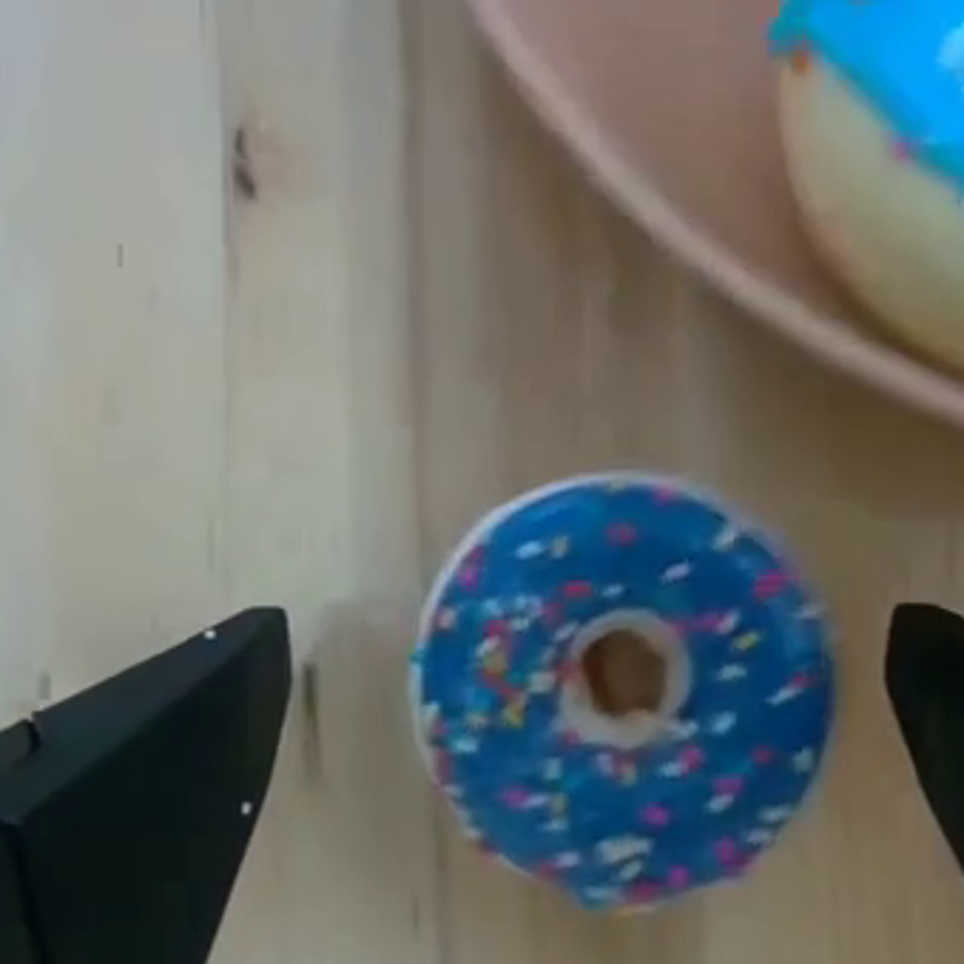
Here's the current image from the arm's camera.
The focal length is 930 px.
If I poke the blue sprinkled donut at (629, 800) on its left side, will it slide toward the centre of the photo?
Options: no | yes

no

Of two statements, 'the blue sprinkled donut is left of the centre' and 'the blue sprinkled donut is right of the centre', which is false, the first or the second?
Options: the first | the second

the first

